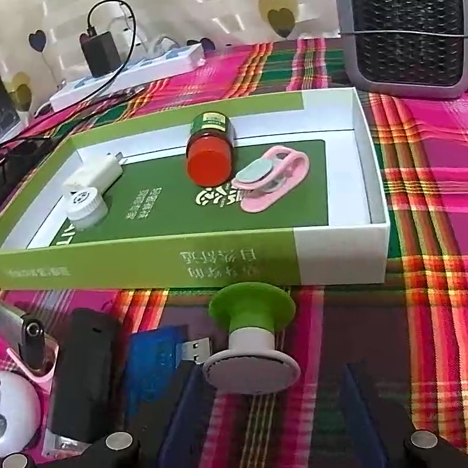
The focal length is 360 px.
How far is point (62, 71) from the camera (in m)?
0.526
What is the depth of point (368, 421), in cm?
8.5
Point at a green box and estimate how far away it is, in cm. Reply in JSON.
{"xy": [347, 249], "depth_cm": 14.2}
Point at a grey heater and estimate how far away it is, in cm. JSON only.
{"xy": [406, 11], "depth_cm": 21.6}
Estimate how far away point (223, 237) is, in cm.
14.3
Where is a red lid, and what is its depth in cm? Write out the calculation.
Position in the image: (209, 153)
Endpoints: (186, 161), (231, 161)
Apparent span = 231 - 186 = 45 px
Physical span: about 2.7 cm
Depth = focal length * physical span / apparent span = 360 * 2.7 / 45 = 21.6 cm
